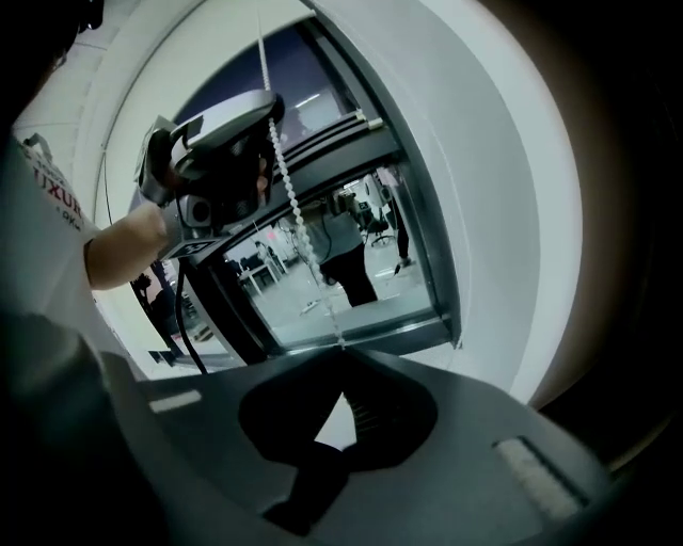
What is the depth value of the spot at <376, 125>? (Unit: m) Digits only. 0.299
Q: distance between the spot at <379, 154> and the spot at <378, 336>? (Unit: m) Digits only. 0.617
Is the spot at <298, 188> in front of the spot at <414, 174>, as seen from the camera? (yes/no) No.
What's the length of the vector from the spot at <397, 134> to the spot at <423, 160>? (Unit: m) Digits only. 0.079
Measure how much further back the spot at <379, 154> is relative to the spot at <397, 134>. (Unit: m) Digits only. 0.054
